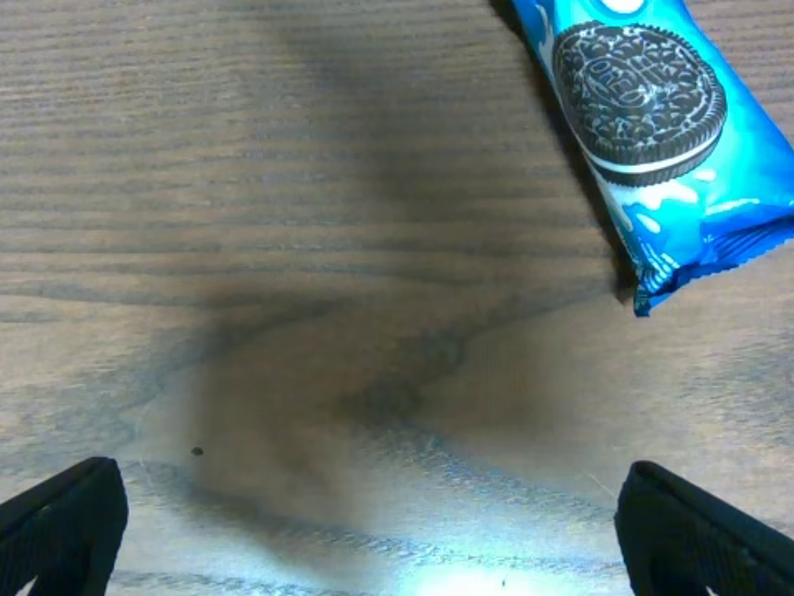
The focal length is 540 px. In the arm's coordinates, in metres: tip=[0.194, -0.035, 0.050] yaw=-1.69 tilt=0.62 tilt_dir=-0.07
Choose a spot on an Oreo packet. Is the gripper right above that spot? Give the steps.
Oreo packet: at (713, 192)
Spot straight below the gripper: (371, 449)
Error right in the image: about 0.082 m
Error up in the image: about 0.064 m
Image right, in the arm's axes = (cos(yaw), sin(yaw)) = (cos(-1.69), sin(-1.69)) = (-0.119, -0.993)
Image up, in the arm's axes = (-sin(yaw), cos(yaw)) = (0.993, -0.119)
Move = error right * image right + error up * image up = 0.082 * (-0.119, -0.993) + 0.064 * (0.993, -0.119) = (0.054, -0.089) m
Target = tip + move = (0.194, -0.035) + (0.054, -0.089) = (0.248, -0.124) m
Distance to move = sqrt(0.054^2 + (-0.089)^2) = 0.104 m
Lined up (within 0.02 m)? 0.104 >= 0.02, so no
